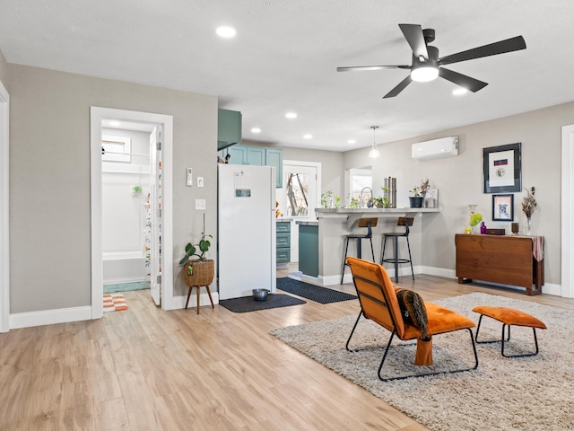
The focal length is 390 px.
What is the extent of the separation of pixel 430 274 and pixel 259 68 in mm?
4666

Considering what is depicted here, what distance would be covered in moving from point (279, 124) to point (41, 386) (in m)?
4.66

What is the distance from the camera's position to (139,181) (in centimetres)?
646

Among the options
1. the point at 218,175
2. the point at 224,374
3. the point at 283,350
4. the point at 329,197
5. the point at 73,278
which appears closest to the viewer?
the point at 224,374

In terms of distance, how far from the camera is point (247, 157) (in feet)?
23.7

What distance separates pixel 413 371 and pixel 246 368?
111 centimetres

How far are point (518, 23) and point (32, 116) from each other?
4.13 m

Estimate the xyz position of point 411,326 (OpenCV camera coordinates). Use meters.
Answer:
(0.80, 0.72, 2.53)

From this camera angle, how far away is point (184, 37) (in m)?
3.02

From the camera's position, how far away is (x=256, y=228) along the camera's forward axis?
487 centimetres

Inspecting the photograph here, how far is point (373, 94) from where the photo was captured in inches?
179

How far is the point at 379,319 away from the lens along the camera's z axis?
269 centimetres

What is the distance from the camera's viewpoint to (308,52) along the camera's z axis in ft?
10.9

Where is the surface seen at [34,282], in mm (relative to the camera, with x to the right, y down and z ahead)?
(-2353, 623, 3648)

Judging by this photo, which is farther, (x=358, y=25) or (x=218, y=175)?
(x=218, y=175)

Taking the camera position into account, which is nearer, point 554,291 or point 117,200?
point 554,291

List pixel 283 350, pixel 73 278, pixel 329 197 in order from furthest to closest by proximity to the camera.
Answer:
pixel 329 197
pixel 73 278
pixel 283 350

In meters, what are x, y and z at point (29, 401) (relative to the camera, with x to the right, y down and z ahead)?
(-1.46, 1.05, 2.21)

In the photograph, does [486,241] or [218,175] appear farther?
[486,241]

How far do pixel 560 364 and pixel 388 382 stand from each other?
1.31m

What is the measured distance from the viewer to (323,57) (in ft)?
11.2

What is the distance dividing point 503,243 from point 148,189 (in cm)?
544

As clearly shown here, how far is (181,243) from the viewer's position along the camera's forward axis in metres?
4.34
